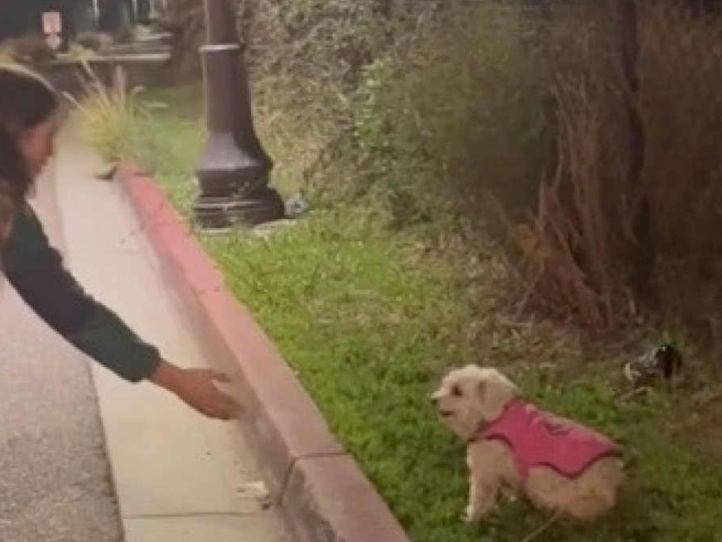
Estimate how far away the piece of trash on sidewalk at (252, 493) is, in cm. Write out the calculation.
Edges: (237, 485), (271, 504)
True size ≈ 10.7 cm
Size in the image = √((271 − 237)² + (504 − 485)²) = 39 px
Focal length ≈ 1630 px
Depth = focal length × true size / size in the image = 1630 × 10.7 / 39 = 447.2 cm
